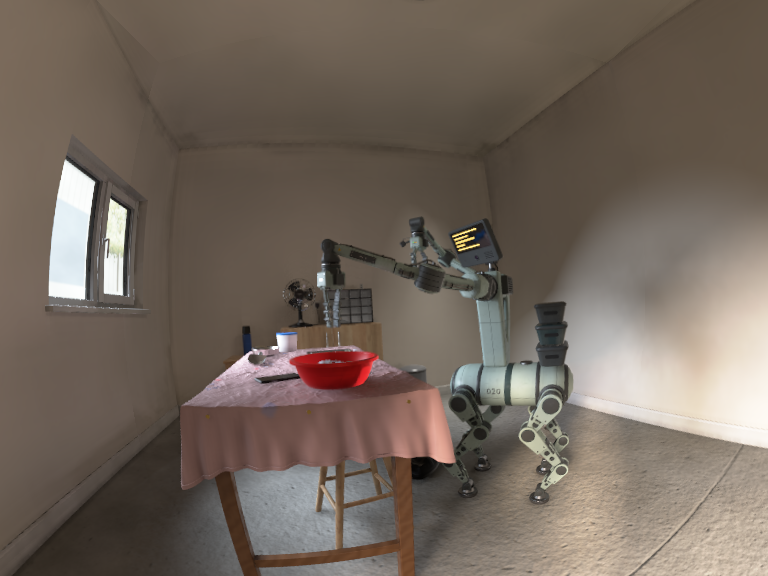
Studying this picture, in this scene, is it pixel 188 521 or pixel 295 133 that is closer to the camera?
pixel 188 521

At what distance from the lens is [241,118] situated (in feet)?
8.02

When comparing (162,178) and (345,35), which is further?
(162,178)

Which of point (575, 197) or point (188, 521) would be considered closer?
point (188, 521)

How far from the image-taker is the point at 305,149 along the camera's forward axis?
10.024ft

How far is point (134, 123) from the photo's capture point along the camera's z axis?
1.71m

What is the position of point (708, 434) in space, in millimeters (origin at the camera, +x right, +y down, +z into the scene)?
(1902, 859, 1142)

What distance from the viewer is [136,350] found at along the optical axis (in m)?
1.90

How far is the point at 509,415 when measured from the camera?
2369mm

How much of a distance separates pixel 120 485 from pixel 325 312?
159.1 centimetres

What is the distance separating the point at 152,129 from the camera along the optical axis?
6.660 ft

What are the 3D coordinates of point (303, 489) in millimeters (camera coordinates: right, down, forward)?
(-411, 1029, 1450)

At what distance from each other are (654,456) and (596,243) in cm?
156.0

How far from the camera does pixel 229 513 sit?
67.3 cm

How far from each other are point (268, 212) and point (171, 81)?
59.03 inches

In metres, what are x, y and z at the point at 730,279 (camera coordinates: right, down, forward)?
(1.890, -0.046, 1.105)

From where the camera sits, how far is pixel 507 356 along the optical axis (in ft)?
4.60

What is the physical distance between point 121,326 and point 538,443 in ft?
8.05

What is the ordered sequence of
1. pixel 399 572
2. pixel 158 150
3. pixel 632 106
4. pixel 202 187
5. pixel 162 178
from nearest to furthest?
pixel 399 572
pixel 632 106
pixel 158 150
pixel 162 178
pixel 202 187

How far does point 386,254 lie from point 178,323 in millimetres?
2082

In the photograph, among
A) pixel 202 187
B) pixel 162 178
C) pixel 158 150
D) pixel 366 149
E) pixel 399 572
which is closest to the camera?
pixel 399 572

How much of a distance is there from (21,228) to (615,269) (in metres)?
3.38

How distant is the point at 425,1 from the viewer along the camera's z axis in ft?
4.54
